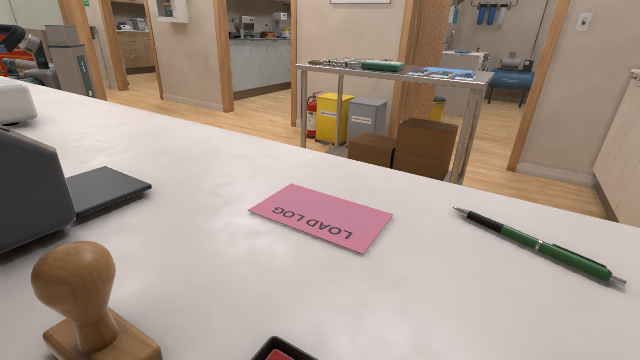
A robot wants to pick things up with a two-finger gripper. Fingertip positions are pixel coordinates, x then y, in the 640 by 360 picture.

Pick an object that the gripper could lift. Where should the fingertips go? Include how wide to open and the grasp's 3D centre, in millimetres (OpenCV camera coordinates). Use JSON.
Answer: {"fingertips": [[494, 243], [511, 225]], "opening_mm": 45, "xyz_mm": [173, 51, 302]}

